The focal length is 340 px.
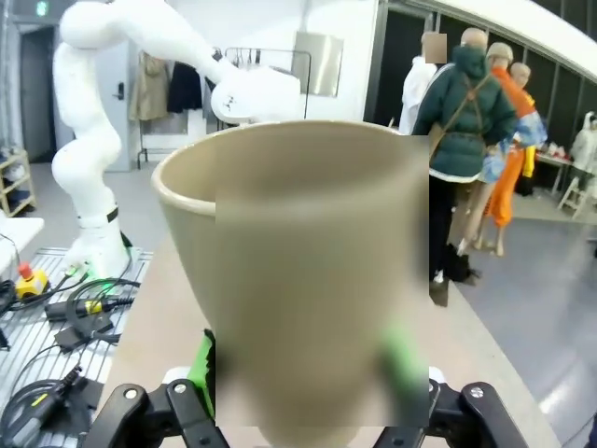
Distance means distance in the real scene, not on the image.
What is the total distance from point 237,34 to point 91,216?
3.485 meters

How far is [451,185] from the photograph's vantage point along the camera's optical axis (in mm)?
1829

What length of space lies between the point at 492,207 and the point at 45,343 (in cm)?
294.1

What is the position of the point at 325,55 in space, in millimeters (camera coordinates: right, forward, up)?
(297, 3602, 2136)

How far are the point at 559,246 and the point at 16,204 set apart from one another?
556.5 centimetres

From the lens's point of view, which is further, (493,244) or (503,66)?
(493,244)

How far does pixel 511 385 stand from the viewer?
1.379 meters

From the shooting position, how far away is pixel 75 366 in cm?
56.6

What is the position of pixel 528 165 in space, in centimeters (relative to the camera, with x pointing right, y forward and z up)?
(180.2, 220.3, 55.9)

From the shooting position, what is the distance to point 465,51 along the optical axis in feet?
4.606

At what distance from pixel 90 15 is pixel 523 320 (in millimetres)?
2541

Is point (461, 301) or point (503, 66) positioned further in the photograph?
point (461, 301)

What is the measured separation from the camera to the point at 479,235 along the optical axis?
2658mm

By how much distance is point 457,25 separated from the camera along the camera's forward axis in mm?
3486

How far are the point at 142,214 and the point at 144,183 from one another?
31.67 inches

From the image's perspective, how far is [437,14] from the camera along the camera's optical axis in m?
3.405

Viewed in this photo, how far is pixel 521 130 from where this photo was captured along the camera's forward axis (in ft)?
5.500

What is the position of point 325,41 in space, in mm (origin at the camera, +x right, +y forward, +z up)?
(296, 3522, 2292)

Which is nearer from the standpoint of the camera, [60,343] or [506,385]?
[60,343]

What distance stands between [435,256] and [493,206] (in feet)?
3.101

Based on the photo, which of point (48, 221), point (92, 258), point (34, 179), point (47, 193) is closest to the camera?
point (92, 258)

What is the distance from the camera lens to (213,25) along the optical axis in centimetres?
326.8

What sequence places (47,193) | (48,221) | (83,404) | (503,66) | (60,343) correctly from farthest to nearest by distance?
(47,193)
(48,221)
(503,66)
(60,343)
(83,404)
